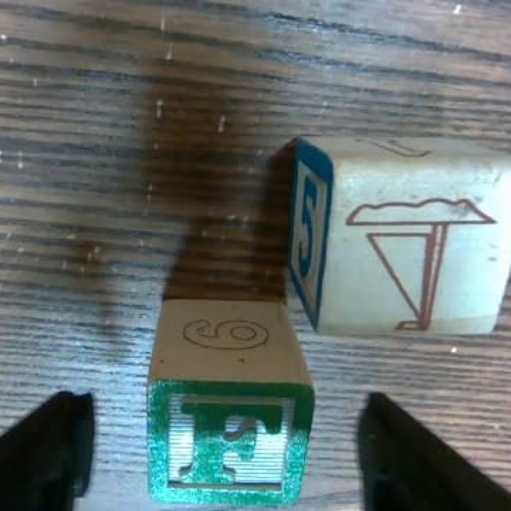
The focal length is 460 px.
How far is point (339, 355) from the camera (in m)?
0.115
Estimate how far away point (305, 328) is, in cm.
11.2
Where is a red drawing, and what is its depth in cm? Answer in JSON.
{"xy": [437, 213], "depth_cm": 7.0}
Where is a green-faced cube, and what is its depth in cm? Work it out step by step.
Location: (229, 375)
Edges: (147, 400), (312, 404)
Size in pixels = sqrt((312 - 147)^2 + (404 - 400)^2) = 165 px
True size ≈ 2.9 cm
Distance = focal length * true size / size in pixels = 460 * 2.9 / 165 = 8.1 cm
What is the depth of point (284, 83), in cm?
9.1
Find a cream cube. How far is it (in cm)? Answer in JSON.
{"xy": [412, 203], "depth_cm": 6.9}
